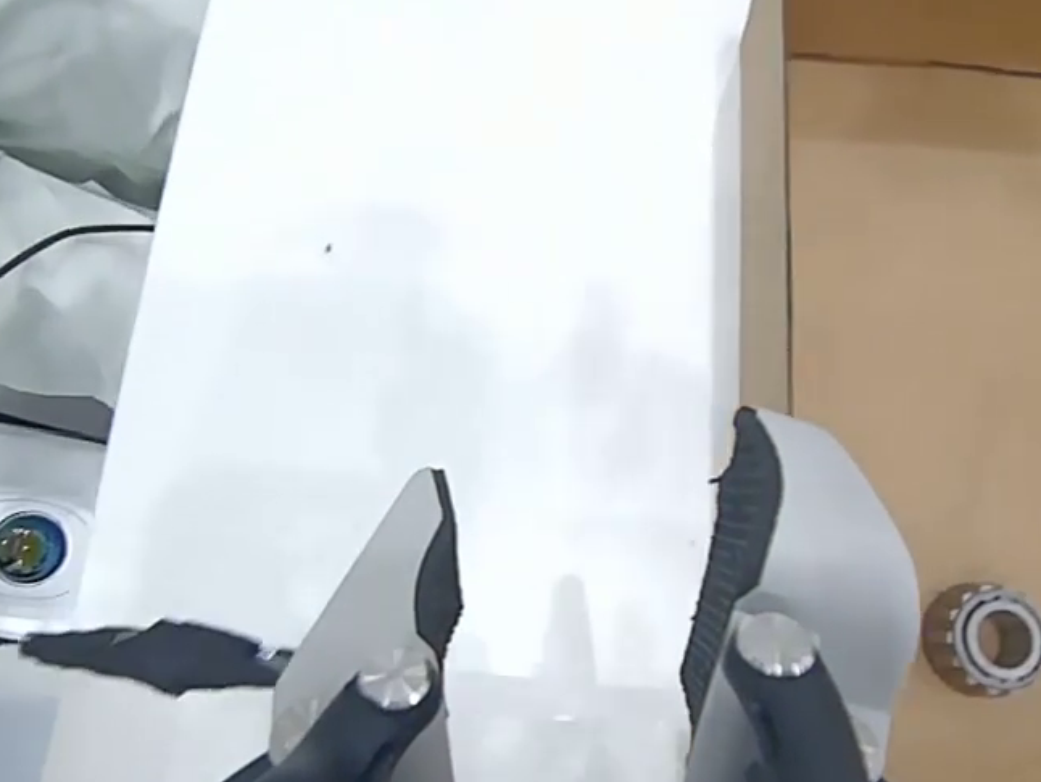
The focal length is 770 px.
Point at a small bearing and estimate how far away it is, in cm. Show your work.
Location: (985, 639)
Endpoints: (983, 582), (983, 697)
Apparent span = 697 - 582 = 115 px
Actual span ~ 3.7 cm
Depth = focal length * actual span / apparent span = 770 * 3.7 / 115 = 24.8 cm
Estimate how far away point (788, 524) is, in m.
0.10
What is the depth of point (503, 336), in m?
0.28
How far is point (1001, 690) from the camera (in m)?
0.24
